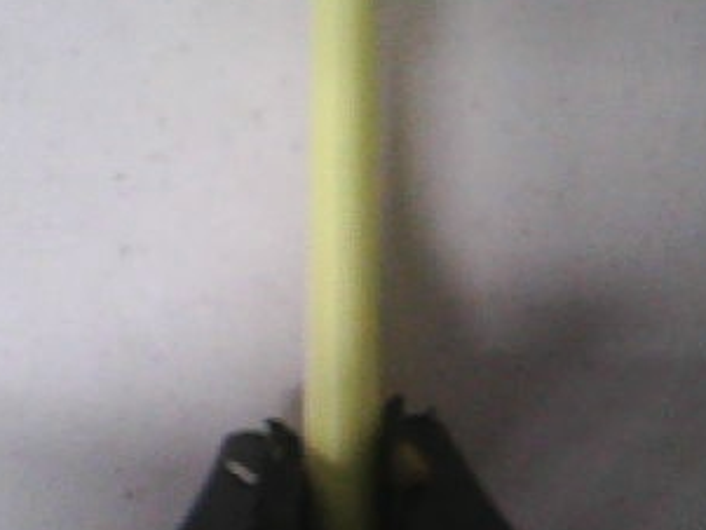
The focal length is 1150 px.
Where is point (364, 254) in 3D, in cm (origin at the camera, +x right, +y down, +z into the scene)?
(0.1, -0.1, 11.8)

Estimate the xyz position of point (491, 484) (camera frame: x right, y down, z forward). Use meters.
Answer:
(0.015, 0.024, 0.130)

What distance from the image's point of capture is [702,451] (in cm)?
12.7

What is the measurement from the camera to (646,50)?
0.405 feet

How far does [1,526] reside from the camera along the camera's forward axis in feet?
0.448

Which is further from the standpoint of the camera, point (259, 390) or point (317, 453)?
point (259, 390)

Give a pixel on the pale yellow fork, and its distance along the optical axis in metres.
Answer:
(348, 207), 0.118 metres

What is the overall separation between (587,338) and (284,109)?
4.2cm

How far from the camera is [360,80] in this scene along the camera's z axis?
0.119m

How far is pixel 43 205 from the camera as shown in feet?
0.433

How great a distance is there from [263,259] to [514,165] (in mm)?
30

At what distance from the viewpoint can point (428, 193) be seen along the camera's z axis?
12.8cm

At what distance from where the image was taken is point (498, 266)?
12.8 cm

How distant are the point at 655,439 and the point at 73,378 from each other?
0.066 meters

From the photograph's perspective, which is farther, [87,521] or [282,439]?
[87,521]

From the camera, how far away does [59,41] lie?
0.426ft

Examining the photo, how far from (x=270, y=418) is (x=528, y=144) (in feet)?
0.138

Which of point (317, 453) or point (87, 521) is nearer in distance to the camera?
point (317, 453)
